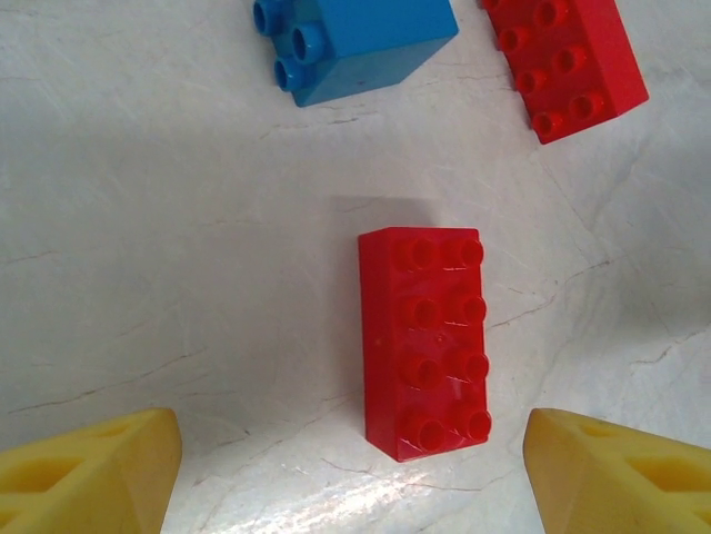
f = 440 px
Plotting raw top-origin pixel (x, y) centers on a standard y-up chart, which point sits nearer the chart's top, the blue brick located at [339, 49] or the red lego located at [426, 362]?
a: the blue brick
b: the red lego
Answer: b
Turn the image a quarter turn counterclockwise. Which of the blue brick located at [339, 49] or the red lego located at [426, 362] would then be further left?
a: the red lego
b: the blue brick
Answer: b
